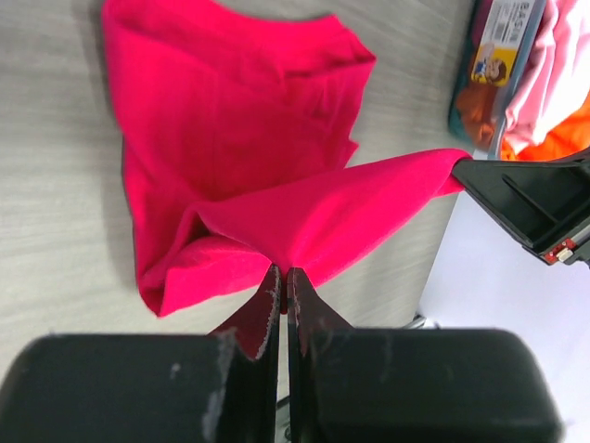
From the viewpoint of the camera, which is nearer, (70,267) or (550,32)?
(70,267)

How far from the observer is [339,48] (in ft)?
1.056

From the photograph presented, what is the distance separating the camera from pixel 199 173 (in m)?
0.270

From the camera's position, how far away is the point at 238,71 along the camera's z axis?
0.262 metres

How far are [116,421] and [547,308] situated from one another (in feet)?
2.545

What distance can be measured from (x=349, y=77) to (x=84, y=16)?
218 millimetres

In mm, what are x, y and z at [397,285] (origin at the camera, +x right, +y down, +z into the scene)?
(177, 111, 629)

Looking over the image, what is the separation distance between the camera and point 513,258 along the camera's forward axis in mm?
664

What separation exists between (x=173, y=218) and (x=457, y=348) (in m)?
0.251

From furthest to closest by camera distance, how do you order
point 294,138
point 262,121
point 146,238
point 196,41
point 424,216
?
1. point 424,216
2. point 294,138
3. point 262,121
4. point 146,238
5. point 196,41

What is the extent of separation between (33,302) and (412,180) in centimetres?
25.2

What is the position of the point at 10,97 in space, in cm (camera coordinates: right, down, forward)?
(-14.4, -6.3, 18.2)

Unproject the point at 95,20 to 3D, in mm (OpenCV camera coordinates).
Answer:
(-107, -108, 194)

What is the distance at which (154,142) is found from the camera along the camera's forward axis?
0.236 m

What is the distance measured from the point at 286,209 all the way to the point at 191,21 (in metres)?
0.140

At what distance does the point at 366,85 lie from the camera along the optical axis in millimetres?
371

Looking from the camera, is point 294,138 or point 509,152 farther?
point 509,152

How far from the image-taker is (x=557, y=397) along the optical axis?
0.644m

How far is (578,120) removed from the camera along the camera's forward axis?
49.7cm

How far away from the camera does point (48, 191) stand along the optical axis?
0.210 metres

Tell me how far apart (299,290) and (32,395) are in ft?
0.273

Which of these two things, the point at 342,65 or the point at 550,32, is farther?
the point at 550,32

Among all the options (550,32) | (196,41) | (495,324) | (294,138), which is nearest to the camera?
(196,41)
